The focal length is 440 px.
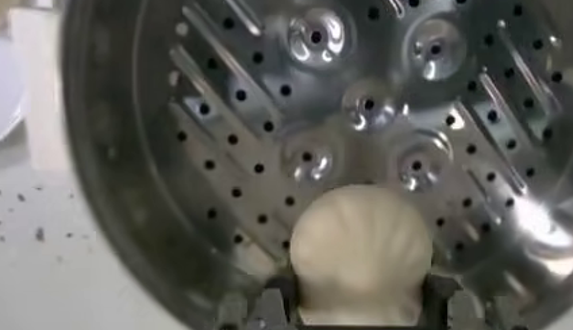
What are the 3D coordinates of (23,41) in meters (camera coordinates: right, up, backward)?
(-0.116, 0.055, -0.214)

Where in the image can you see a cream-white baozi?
[358, 253]

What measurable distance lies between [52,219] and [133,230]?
279 mm

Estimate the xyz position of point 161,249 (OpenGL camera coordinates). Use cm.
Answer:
(-6.6, -4.5, -24.3)

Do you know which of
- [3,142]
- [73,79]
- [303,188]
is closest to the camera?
[73,79]

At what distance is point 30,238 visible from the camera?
1.551 feet

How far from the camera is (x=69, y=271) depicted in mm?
482

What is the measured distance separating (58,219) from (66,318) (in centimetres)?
11.6

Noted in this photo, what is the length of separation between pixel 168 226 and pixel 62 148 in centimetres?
6.5

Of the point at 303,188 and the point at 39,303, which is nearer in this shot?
the point at 303,188

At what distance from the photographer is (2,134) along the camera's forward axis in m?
0.431

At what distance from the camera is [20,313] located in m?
0.501

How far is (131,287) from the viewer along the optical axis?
0.484m

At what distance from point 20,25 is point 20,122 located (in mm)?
255

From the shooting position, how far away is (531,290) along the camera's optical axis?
24.1cm

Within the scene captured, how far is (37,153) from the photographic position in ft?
0.753

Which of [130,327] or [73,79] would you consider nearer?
[73,79]

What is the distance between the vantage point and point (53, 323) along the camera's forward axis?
0.502 meters
